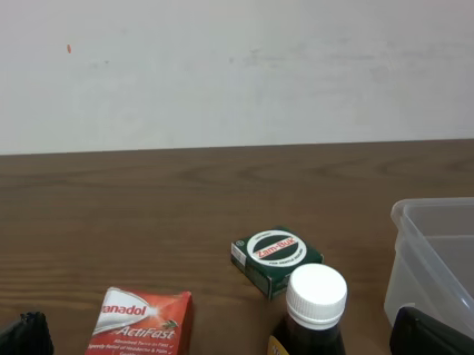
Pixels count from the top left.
**Tell me how much farther the gripper must advance to line up with the white cap. Use a full sentence.**
The approach-axis offset between the TCP and the white cap is 7.2 cm.

**How far forward is the small green box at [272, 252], measured from the fingertips along where the gripper points? Use a full sentence.**
The along-axis distance from the fingertips to the small green box works out to 21.7 cm.

**The white cap is to the right of the end effector, true? Yes or no?**
Yes.

